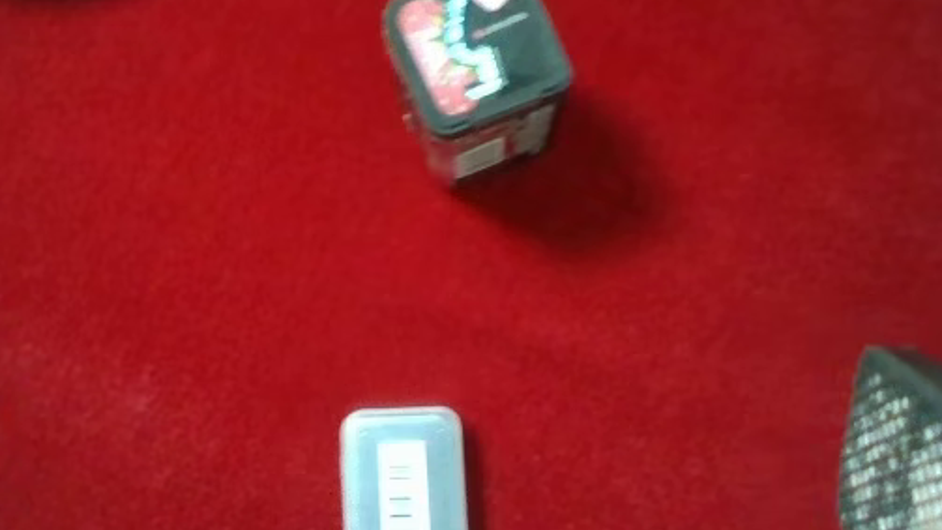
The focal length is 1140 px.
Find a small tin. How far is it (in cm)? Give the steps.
Position in the image: (484, 68)
Edge pixels: (405, 96), (555, 32)
Size in pixels = √((555 - 405)² + (96 - 32)²) = 163 px
Actual size ≈ 4.3 cm
Depth = focal length × actual size / size in pixels = 1140 × 4.3 / 163 = 30.1 cm
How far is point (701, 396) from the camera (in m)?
0.350
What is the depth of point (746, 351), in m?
0.353
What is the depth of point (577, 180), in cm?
36.8
